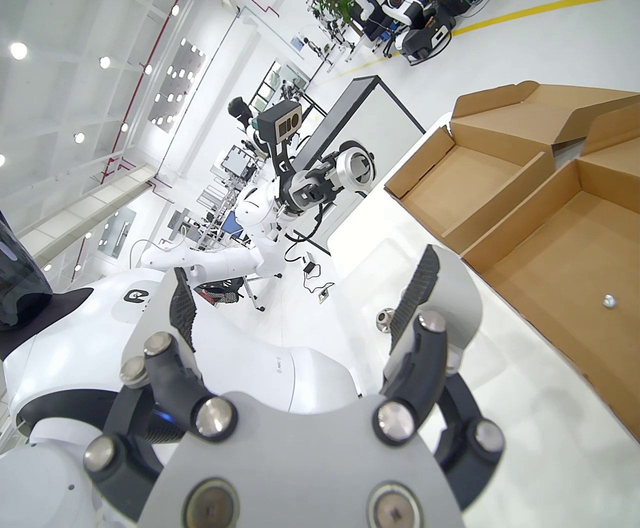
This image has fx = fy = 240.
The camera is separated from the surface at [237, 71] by 5.0 m.
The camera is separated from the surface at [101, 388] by 0.3 m.
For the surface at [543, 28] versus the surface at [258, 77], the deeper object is the surface at [258, 77].
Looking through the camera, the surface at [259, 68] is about 5.0 m away.
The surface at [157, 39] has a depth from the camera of 4.8 m.
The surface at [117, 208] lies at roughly 5.3 m from the camera.
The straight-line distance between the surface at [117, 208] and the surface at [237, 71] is 4.0 m.
